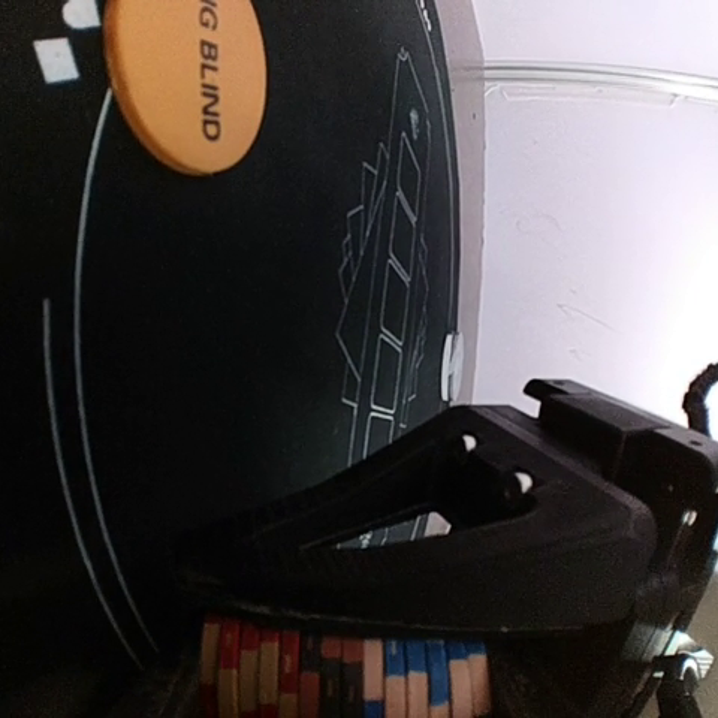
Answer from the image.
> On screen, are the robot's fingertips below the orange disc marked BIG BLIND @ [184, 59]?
yes
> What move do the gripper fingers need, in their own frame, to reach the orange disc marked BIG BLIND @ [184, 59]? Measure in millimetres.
29 mm to the left, then 106 mm up, then 29 mm forward
